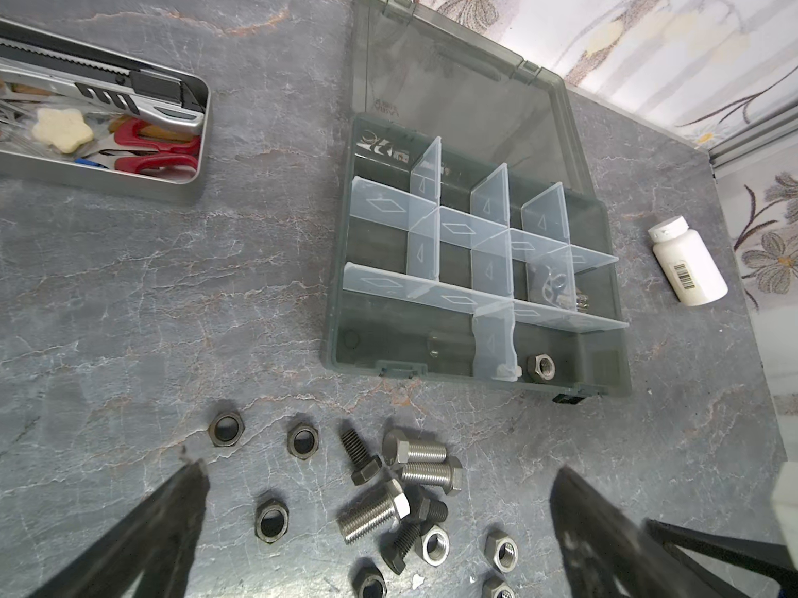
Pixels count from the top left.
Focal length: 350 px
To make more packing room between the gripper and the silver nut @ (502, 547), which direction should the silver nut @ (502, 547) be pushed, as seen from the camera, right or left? right
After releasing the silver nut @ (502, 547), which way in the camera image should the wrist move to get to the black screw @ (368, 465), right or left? left
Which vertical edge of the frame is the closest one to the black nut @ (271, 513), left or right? left
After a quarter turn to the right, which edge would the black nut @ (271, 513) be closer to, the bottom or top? top
